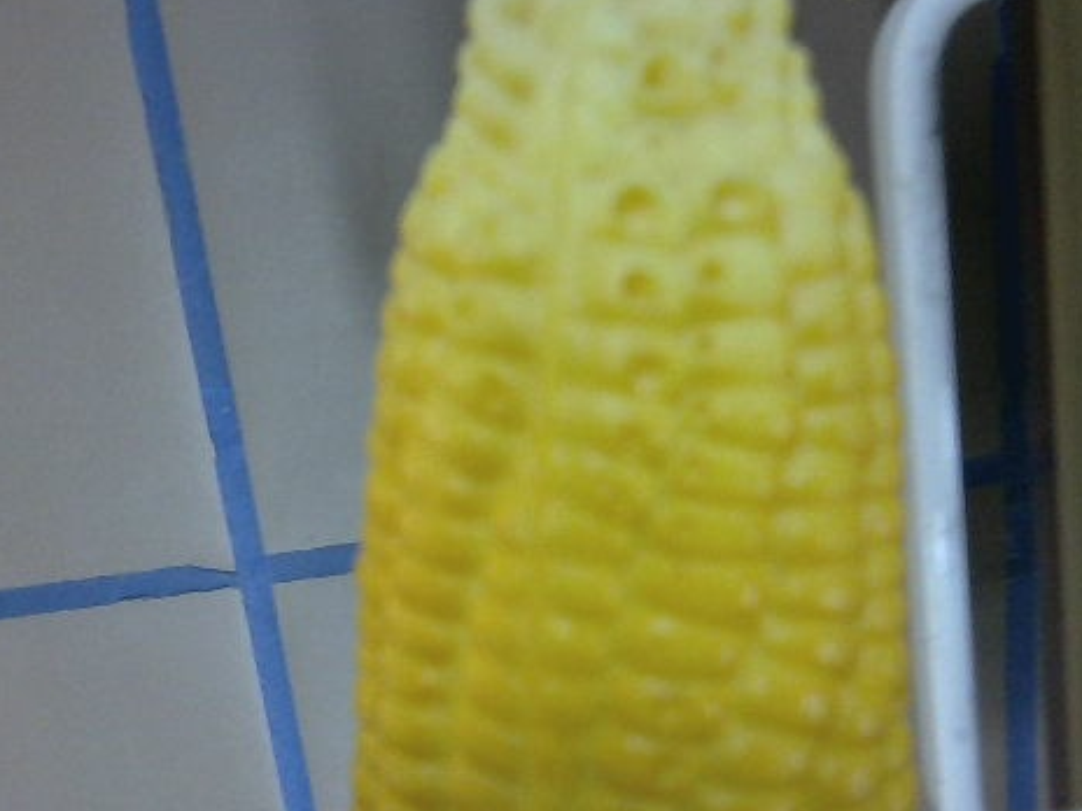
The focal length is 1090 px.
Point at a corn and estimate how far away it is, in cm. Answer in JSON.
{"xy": [633, 749], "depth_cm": 10.1}
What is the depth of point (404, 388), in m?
0.10
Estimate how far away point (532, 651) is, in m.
0.10
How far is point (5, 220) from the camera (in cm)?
32.7
